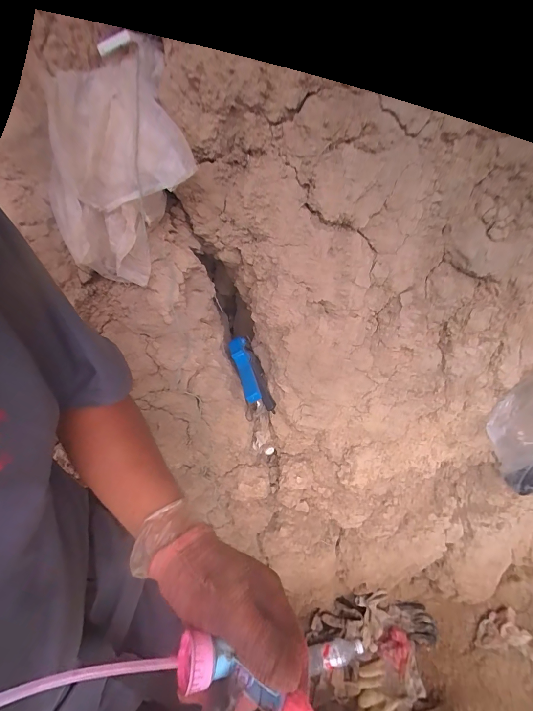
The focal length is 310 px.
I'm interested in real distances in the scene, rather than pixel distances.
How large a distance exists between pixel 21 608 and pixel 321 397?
44.3 cm

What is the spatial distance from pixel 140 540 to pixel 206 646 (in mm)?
93

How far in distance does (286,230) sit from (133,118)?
221 mm

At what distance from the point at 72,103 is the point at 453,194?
0.517 m

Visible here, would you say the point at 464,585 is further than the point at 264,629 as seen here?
Yes

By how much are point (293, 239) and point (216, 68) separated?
0.209 meters

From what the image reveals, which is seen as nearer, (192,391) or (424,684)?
(192,391)

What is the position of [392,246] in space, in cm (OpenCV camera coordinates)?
(18.9, -16.2, 46.1)

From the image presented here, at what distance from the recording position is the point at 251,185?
397mm

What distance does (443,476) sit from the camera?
28.07 inches

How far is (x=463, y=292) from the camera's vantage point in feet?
1.677

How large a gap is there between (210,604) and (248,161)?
1.488 ft

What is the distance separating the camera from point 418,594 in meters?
0.963

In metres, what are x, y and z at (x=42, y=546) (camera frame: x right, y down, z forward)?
(-0.179, 0.153, 0.247)

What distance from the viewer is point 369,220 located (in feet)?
1.469

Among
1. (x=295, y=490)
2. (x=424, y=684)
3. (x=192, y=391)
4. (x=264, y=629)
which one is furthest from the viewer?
(x=424, y=684)

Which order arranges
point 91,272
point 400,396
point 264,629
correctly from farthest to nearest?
1. point 400,396
2. point 91,272
3. point 264,629

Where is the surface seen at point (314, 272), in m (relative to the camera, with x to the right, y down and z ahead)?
(0.071, -0.123, 0.456)

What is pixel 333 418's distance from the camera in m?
0.587

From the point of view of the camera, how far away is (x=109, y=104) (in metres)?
0.365

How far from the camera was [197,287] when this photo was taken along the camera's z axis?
0.455 meters

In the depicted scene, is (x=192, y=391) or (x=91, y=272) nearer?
(x=91, y=272)

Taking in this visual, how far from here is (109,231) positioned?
398mm
